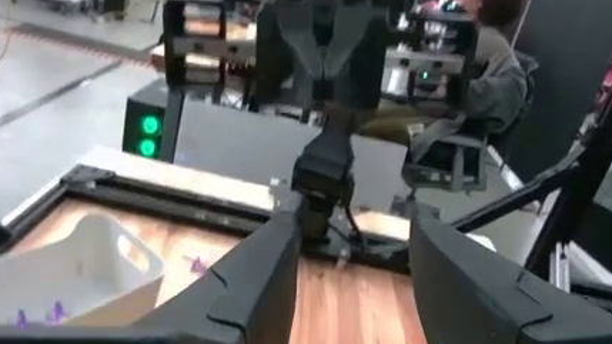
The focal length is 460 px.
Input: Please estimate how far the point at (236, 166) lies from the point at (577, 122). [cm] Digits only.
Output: 269.5
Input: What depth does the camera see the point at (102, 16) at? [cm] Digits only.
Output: 545.8
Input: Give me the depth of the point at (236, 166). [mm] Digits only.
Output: 1689
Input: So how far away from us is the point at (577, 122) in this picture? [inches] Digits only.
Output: 126.9
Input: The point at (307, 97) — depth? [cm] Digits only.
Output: 22.2
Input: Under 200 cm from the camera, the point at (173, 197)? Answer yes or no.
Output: Yes
